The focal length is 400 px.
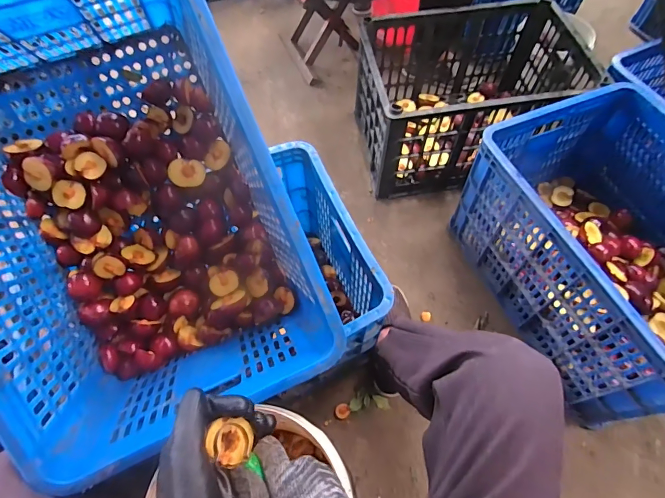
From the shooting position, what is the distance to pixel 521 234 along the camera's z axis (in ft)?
2.498

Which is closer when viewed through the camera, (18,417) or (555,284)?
(18,417)

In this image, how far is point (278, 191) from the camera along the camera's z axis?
449 mm

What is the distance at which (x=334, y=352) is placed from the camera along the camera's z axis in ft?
1.611

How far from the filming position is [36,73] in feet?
2.031

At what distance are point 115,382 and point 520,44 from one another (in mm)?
1232

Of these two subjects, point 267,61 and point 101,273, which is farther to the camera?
point 267,61

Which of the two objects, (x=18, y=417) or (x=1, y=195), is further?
(x=1, y=195)

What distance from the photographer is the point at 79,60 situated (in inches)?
24.86

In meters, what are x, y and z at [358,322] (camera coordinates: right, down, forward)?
(0.038, 0.106, 0.578)

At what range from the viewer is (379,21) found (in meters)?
0.955

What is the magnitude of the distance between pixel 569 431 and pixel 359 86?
0.919 m

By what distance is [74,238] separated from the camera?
62.1cm

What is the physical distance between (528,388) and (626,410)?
42.6cm

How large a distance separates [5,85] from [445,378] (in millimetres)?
776

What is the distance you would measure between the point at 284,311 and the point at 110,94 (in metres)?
0.461

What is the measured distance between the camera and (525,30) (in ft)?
3.438

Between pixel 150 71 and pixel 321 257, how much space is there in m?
0.497

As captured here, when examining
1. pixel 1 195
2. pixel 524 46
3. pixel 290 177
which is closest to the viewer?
pixel 1 195

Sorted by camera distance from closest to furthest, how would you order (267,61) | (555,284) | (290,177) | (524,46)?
(555,284)
(290,177)
(524,46)
(267,61)

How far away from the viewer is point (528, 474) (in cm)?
36.9

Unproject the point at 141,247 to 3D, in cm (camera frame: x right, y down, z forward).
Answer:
(-31.9, -0.2, 66.6)

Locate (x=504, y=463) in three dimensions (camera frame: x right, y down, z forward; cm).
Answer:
(15.8, 19.7, 37.3)
